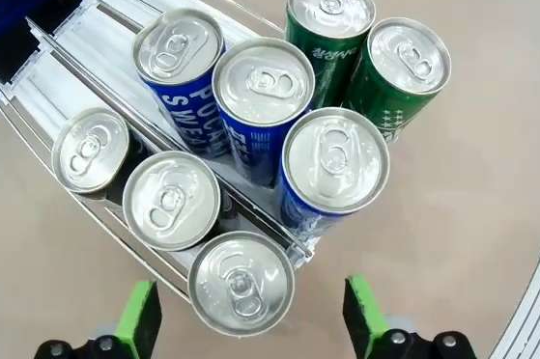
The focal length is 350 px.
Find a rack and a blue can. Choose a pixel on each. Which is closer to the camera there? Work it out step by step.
Rack: at (73, 74), depth ~ 33.2 cm
Blue can: at (263, 79), depth ~ 17.0 cm
Comparison: 17.0 < 33.2
Closer: blue can
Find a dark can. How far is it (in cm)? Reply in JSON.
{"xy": [98, 151], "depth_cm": 18.1}
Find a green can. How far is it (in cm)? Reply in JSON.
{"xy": [329, 10], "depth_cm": 17.9}
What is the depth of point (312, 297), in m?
0.278
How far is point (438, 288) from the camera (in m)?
0.276
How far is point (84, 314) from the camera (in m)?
0.278
